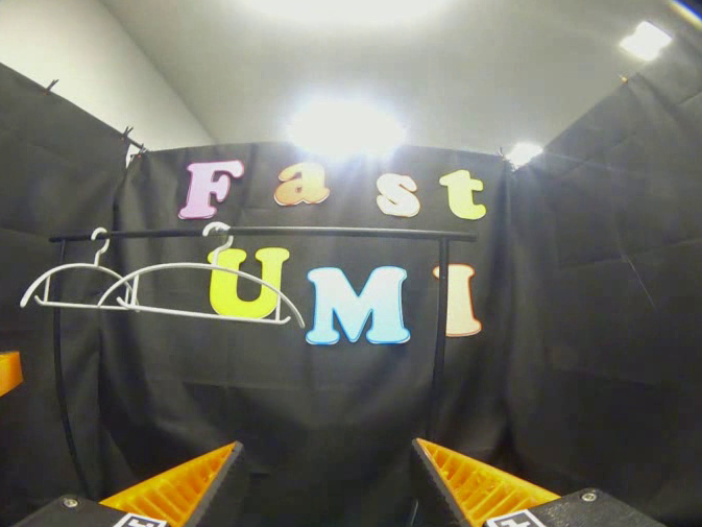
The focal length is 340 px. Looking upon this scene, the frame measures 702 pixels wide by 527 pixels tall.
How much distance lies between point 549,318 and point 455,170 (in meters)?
0.83

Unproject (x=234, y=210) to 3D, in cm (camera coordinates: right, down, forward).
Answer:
(-46.2, -24.9, 126.5)

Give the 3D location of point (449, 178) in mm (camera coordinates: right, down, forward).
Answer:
(427, -422, 1371)

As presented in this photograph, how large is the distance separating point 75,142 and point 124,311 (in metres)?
0.84

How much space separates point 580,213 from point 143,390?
1.59 metres

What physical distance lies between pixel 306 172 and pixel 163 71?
2.17 metres

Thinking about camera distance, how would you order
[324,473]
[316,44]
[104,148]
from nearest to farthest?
[324,473] → [104,148] → [316,44]

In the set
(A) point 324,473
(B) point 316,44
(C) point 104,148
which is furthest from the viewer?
(B) point 316,44

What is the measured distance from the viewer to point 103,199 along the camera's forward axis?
1.14 metres

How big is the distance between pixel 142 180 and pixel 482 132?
2.94 meters

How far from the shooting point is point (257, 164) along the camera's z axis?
1.36 metres

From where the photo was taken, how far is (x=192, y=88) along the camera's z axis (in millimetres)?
2358

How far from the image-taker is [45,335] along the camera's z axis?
73.6 cm

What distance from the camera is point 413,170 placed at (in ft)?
4.55

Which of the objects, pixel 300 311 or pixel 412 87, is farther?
pixel 412 87

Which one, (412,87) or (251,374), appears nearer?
(251,374)

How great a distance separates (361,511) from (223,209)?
139.4 centimetres

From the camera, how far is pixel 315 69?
2257 mm

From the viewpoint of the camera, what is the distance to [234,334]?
1045 millimetres

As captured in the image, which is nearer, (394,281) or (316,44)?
(394,281)

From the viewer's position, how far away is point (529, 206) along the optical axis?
1.15m

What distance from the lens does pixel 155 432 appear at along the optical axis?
857 mm

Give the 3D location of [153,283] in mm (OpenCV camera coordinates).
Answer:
(-749, 70, 1113)
